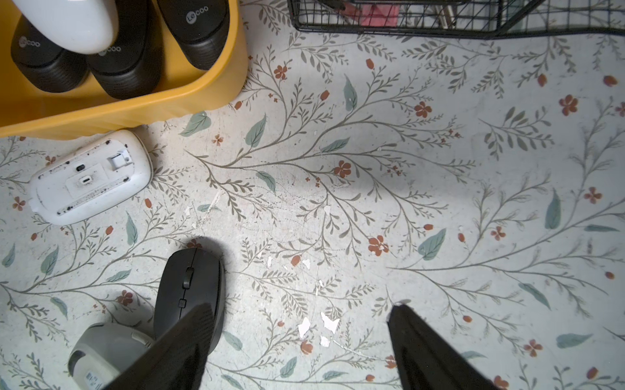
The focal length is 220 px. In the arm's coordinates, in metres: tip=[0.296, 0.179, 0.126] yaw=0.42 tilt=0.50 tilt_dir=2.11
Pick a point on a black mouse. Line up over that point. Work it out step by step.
Black mouse: at (192, 285)
Where the gripper would land: (311, 250)
Offset right in the picture ≈ -0.106 m
Offset up in the picture ≈ -0.026 m
Picture right, in the arm's axes = (cos(yaw), sin(yaw)) = (cos(0.42), sin(0.42)) = (0.913, 0.408)
Picture up, in the arm's axes = (-sin(yaw), cos(yaw)) = (-0.408, 0.913)
Move = offset right × picture right + offset up × picture up = -0.106 × (0.913, 0.408) + (-0.026) × (-0.408, 0.913) = (-0.086, -0.067) m
Target = tip + move = (0.296, 0.179) + (-0.086, -0.067) = (0.210, 0.112) m
Distance to move = √((-0.086)² + (-0.067)²) = 0.109 m
Lined up before the move (within 0.02 m)? 0.109 ≥ 0.02, so no
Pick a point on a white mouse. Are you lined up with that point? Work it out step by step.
White mouse: at (92, 179)
Where the gripper would land: (311, 250)
Offset right in the picture ≈ -0.200 m
Offset up in the picture ≈ 0.062 m
Picture right, in the arm's axes = (cos(yaw), sin(yaw)) = (cos(0.42), sin(0.42)) = (0.913, 0.408)
Picture up, in the arm's axes = (-sin(yaw), cos(yaw)) = (-0.408, 0.913)
Move = offset right × picture right + offset up × picture up = -0.200 × (0.913, 0.408) + 0.062 × (-0.408, 0.913) = (-0.208, -0.025) m
Target = tip + move = (0.296, 0.179) + (-0.208, -0.025) = (0.088, 0.154) m
Distance to move = √((-0.208)² + (-0.025)²) = 0.209 m
Lined up (within 0.02 m)? 0.209 ≥ 0.02, so no
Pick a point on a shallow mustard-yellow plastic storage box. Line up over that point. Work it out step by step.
Shallow mustard-yellow plastic storage box: at (79, 112)
Where the gripper would land: (311, 250)
Offset right in the picture ≈ -0.165 m
Offset up in the picture ≈ 0.103 m
Picture right, in the arm's axes = (cos(yaw), sin(yaw)) = (cos(0.42), sin(0.42)) = (0.913, 0.408)
Picture up, in the arm's axes = (-sin(yaw), cos(yaw)) = (-0.408, 0.913)
Move = offset right × picture right + offset up × picture up = -0.165 × (0.913, 0.408) + 0.103 × (-0.408, 0.913) = (-0.193, 0.027) m
Target = tip + move = (0.296, 0.179) + (-0.193, 0.027) = (0.103, 0.206) m
Distance to move = √((-0.193)² + 0.027²) = 0.195 m
Lined up before the move (within 0.02 m)? 0.195 ≥ 0.02, so no
